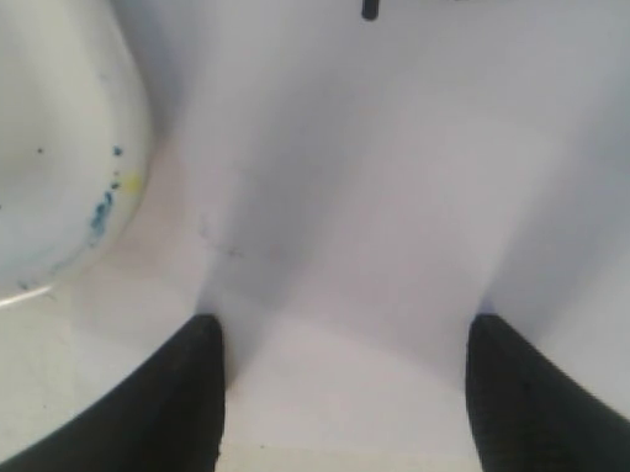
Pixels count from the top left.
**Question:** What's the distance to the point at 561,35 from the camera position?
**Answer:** approximately 10.1 centimetres

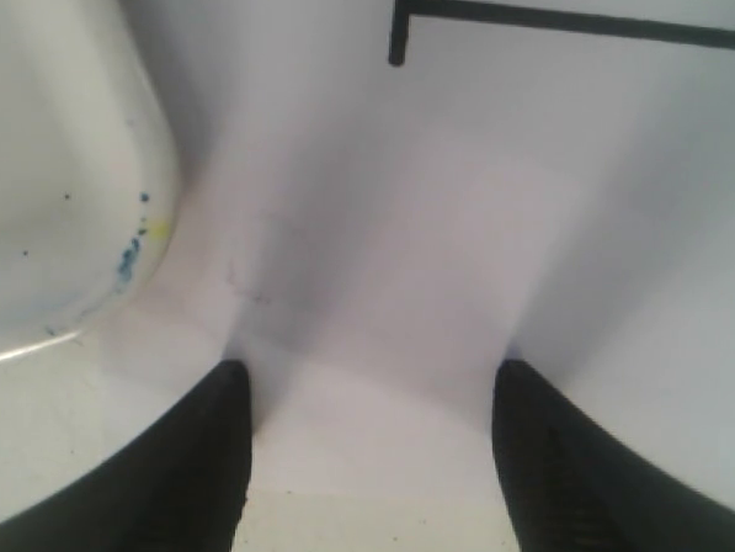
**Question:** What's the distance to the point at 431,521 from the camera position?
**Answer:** approximately 13.6 centimetres

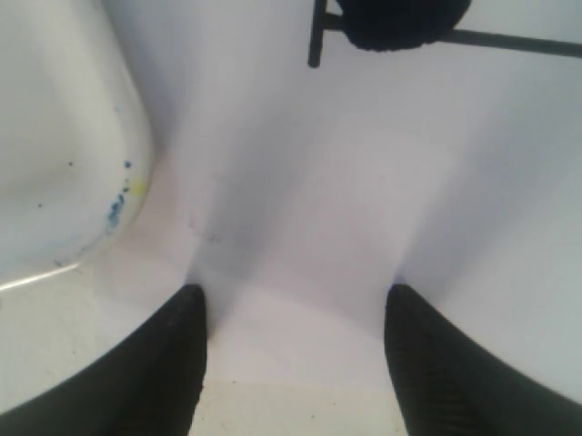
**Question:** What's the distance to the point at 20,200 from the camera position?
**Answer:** approximately 11.3 centimetres

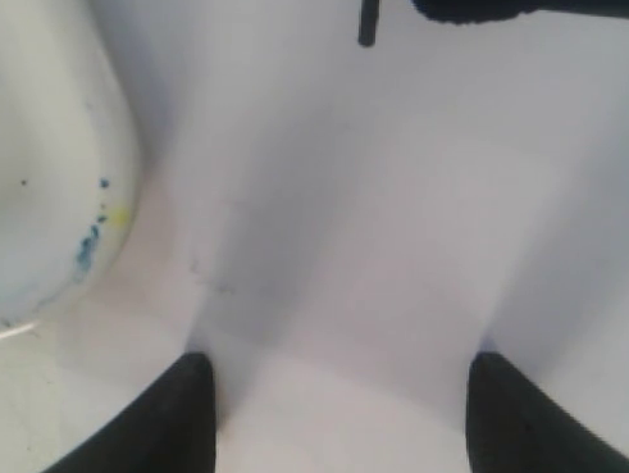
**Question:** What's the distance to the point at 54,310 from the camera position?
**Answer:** approximately 10.8 centimetres

